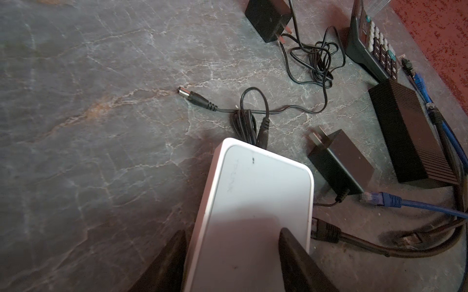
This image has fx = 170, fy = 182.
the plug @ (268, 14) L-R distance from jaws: Right 0.046 m.
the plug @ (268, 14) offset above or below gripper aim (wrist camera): Up 0.129 m.
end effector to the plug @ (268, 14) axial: 0.175 m.
